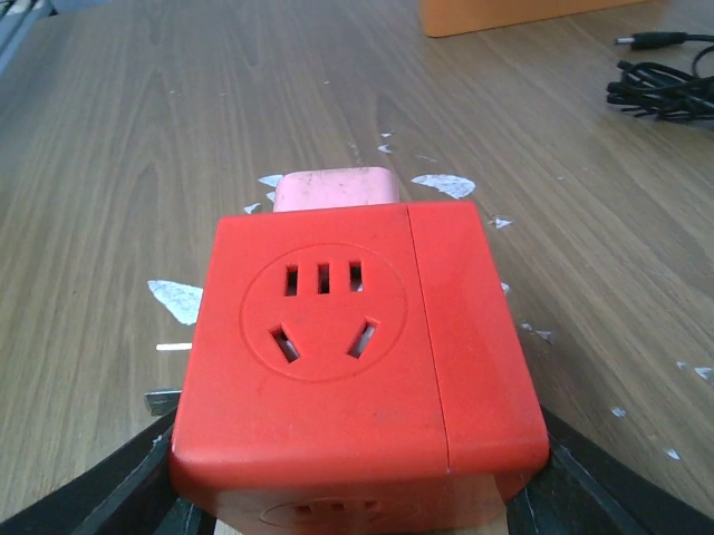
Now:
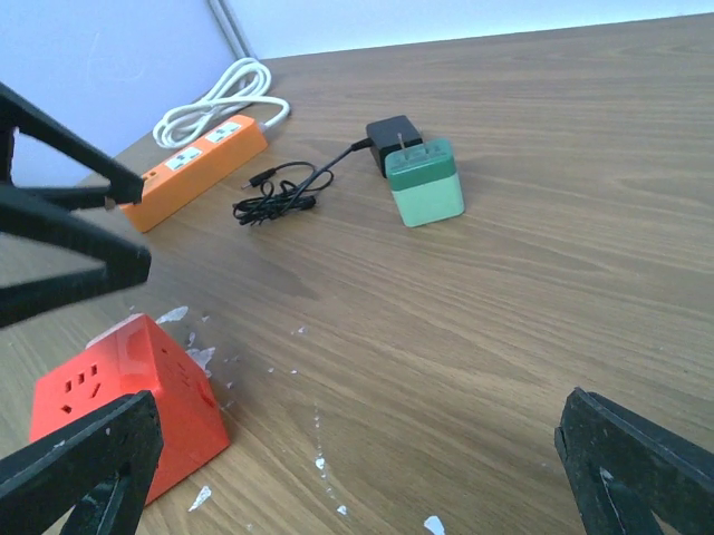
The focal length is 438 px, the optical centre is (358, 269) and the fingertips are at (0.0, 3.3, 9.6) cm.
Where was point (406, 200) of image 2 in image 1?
out of view
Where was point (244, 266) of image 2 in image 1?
[587, 170]
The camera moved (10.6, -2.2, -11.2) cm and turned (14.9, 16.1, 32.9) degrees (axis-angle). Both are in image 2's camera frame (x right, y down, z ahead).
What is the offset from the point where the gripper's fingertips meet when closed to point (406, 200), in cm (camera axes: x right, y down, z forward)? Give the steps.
Same point in image 1: out of view, so can't triangulate
Depth ≈ 27.1 cm
Right of the camera = (x − centre x) × depth / focal length = (406 − 358) × 27.1 / 438 = 3.0 cm
Down from the camera = (y − centre y) × depth / focal length = (200 − 269) × 27.1 / 438 = -4.3 cm
Offset = (right, down, depth) − fingertips = (3.0, -4.3, 27.1) − (0.0, 3.3, 9.6) = (3.0, -7.6, 17.5) cm
Would the fingertips close on that exact spot? no
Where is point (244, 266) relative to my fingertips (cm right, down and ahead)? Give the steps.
Same point in image 1: (587, 170)
Lens distortion: small
With the camera's turn undone = (587, 170) rotated by (-14.9, -16.1, -32.9) degrees = (398, 221)
Disparity in x = 398 − 244 = 154 px
Pixels from centre = 398 − 358 = 40 px
Depth = (focal length × move right − pixels from centre × move ahead) / disparity = (438 × 10.6 − 40 × (-11.2)) / 154 = (4642.8 − (-448)) / 154 = 5090.8 / 154 = 33.1 cm
Right of the camera = (x − centre x) × depth / focal length = (244 − 358) × 33.1 / 438 = -8.6 cm
Down from the camera = (y − centre y) × depth / focal length = (266 − 269) × 33.1 / 438 = -0.2 cm
Offset = (right, down, depth) − fingertips = (-8.6, -0.2, 33.1) − (0.0, 3.3, 9.6) = (-8.6, -3.5, 23.5) cm
Would the fingertips close on that exact spot? no
